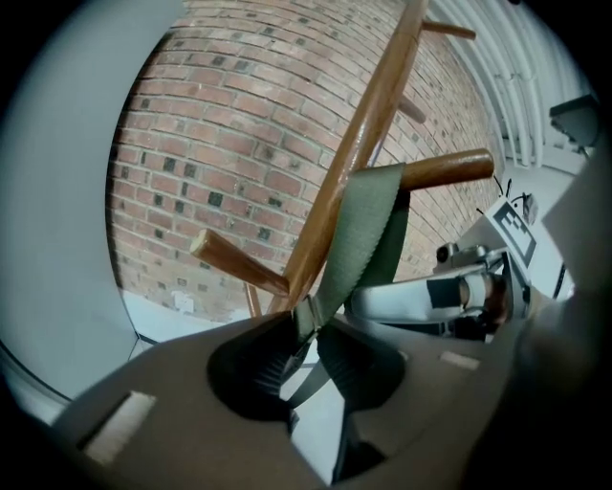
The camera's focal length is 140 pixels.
**Question:** What depth would a depth sensor at the camera report for the surface at (383, 309)? Use cm. A rough figure will do. Just the number.
**Answer:** 9

**Question:** Can you measure the surface at (201, 300) to the surface at (383, 309)? Use cm. A rough figure will do. Just the number.
**Answer:** 68

**Question:** What's the camera-distance offset of the surface at (413, 217) beyond the surface at (294, 151)? Use cm. A rough figure will do. Just the number.
**Answer:** 20

